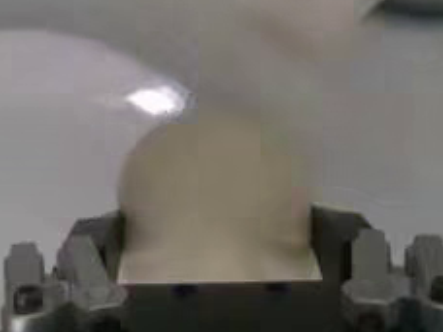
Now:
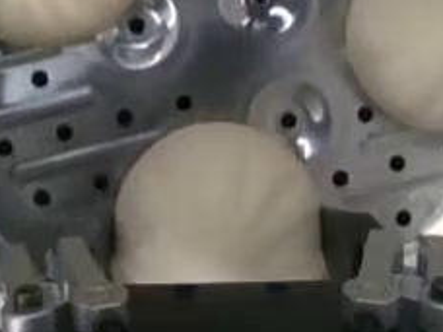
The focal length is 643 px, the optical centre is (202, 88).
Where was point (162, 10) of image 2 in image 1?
out of view
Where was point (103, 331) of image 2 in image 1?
on the gripper
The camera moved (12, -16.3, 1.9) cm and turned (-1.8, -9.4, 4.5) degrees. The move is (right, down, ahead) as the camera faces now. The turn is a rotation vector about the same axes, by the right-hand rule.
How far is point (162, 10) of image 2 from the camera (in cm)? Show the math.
In image 1: out of view, so can't triangulate
Estimated depth ~ 25.1 cm
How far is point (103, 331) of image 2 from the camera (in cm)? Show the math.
In image 1: it moves with the camera, so can't triangulate
Estimated depth ~ 14.5 cm
